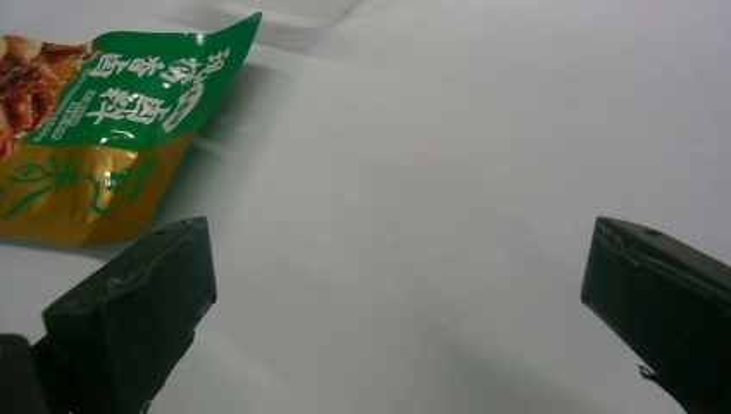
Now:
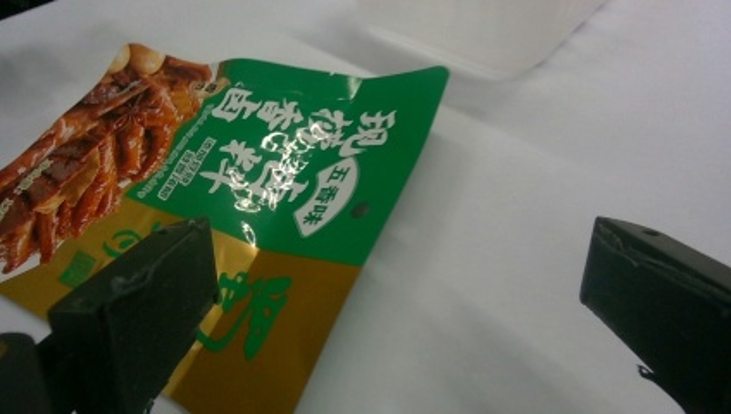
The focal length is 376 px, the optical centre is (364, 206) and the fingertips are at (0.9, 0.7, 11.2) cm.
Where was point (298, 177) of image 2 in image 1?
[164, 104]
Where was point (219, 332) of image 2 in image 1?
[110, 204]
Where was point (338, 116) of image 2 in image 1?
[193, 61]
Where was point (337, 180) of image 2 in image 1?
[190, 97]
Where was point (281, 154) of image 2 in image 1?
[150, 91]
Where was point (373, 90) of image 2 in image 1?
[216, 39]
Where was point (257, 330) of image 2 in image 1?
[137, 192]
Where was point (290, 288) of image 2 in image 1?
[156, 162]
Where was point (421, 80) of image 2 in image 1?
[246, 24]
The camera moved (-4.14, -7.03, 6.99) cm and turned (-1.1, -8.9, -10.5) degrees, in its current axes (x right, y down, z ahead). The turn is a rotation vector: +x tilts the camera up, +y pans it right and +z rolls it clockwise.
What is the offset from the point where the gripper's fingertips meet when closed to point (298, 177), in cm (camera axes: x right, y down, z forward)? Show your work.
In image 1: (164, 104)
Lens distortion: small
Corrected for the turn = (164, 104) rotated by (1.1, 8.9, 10.5) degrees = (253, 75)
Disparity in y = 75 - 177 = -102 px
Pixels from centre = 75 - 206 = -131 px
Depth = (focal length × move down - pixels from centre × move ahead) / disparity = (376 × (-7.03) - (-131) × 6.99) / (-102) = (-2643.28 - (-915.69)) / (-102) = -1727.59 / (-102) = 16.9 cm
Right of the camera = (x - centre x) × depth / focal length = (298 - 364) × 16.9 / 376 = -3.0 cm
Down from the camera = (y - centre y) × depth / focal length = (177 - 206) × 16.9 / 376 = -1.3 cm
From the fingertips = (right, down, depth) - fingertips = (-3.0, -1.3, 16.9) - (0.9, 0.7, 11.2) = (-3.9, -2.0, 5.7) cm
Between the fingers? no
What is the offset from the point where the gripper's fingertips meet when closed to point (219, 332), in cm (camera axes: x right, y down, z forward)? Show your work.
In image 1: (110, 204)
Lens distortion: small
Corrected for the turn = (110, 204) rotated by (1.1, 8.9, 10.5) degrees = (192, 160)
Disparity in y = 160 - 332 = -172 px
Pixels from centre = 160 - 206 = -46 px
Depth = (focal length × move down - pixels from centre × move ahead) / disparity = (376 × (-7.03) - (-46) × 6.99) / (-172) = (-2643.28 - (-321.54)) / (-172) = -2321.74 / (-172) = 13.5 cm
Right of the camera = (x - centre x) × depth / focal length = (219 - 364) × 13.5 / 376 = -5.2 cm
Down from the camera = (y - centre y) × depth / focal length = (332 - 206) × 13.5 / 376 = 4.5 cm
From the fingertips = (right, down, depth) - fingertips = (-5.2, 4.5, 13.5) - (0.9, 0.7, 11.2) = (-6.1, 3.8, 2.3) cm
Between the fingers? no
